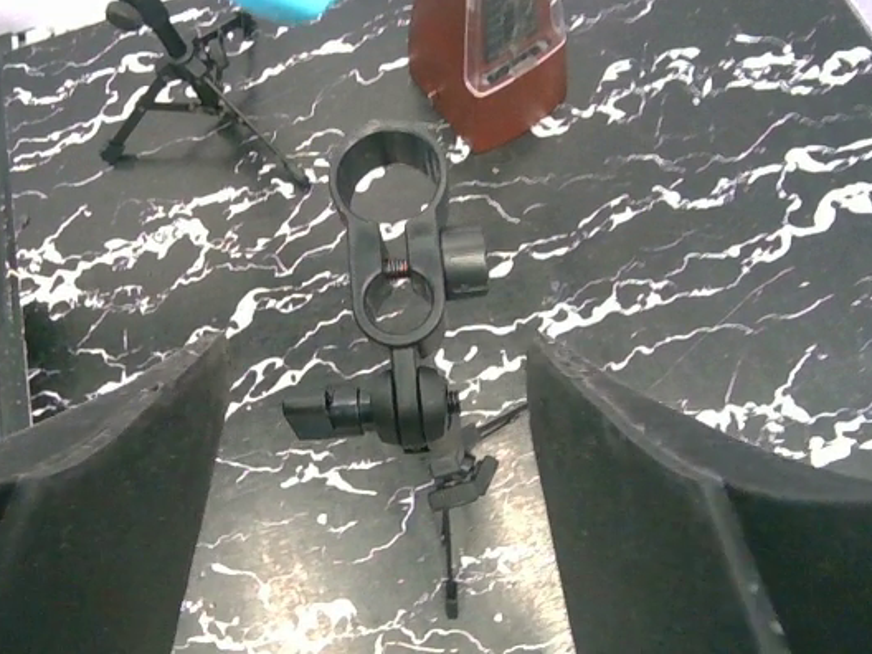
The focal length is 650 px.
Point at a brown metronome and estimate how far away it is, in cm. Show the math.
Location: (486, 47)
Opposite edges: (413, 6), (560, 6)
Apparent size = 560 - 413 = 147 px
Real size ≈ 10.0 cm
Depth = focal length × real size / apparent size = 650 × 10.0 / 147 = 44.2 cm
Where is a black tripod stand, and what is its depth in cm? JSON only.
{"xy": [195, 63], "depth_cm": 46.8}
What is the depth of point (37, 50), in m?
0.599
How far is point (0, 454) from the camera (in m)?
0.080
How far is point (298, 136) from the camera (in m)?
0.533
